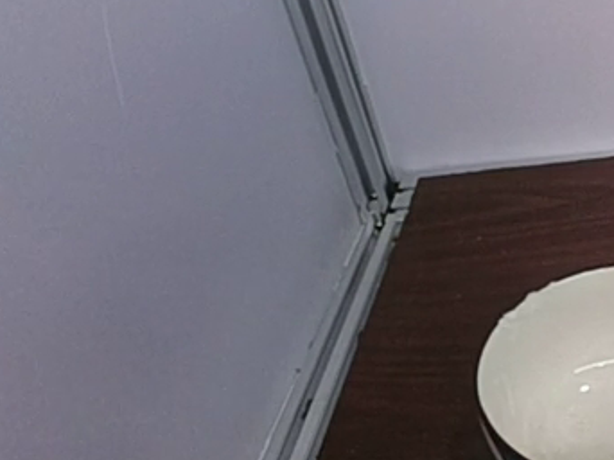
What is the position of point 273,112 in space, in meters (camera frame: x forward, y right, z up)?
(0.412, -0.024, 0.080)

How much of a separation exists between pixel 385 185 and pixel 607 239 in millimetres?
221

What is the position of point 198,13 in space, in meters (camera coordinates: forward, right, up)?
(0.340, -0.067, 0.126)

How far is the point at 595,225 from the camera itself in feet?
1.178

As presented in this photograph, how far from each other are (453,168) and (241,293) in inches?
9.42

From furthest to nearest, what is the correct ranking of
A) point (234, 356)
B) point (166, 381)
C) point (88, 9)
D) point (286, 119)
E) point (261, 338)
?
point (286, 119) → point (261, 338) → point (234, 356) → point (166, 381) → point (88, 9)

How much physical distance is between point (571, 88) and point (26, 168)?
386 mm

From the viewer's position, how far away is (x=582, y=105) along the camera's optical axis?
0.433 m

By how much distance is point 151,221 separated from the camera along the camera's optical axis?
295 mm

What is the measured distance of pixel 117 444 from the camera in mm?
255

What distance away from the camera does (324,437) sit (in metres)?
0.306

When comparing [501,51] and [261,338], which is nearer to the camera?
[261,338]

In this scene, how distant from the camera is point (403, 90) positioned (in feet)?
1.587

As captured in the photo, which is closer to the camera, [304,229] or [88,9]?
[88,9]

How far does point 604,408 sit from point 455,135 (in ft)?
0.997

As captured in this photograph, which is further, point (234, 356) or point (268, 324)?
point (268, 324)

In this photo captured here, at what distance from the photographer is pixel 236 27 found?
37.5cm

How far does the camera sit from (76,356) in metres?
0.243

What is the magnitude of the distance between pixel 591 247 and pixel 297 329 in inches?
7.92

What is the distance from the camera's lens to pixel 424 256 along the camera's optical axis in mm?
403

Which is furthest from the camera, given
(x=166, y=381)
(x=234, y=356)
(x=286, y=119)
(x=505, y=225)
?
(x=286, y=119)

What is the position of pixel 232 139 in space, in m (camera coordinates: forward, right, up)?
(0.366, -0.046, 0.055)

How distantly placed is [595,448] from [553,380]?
35 millimetres
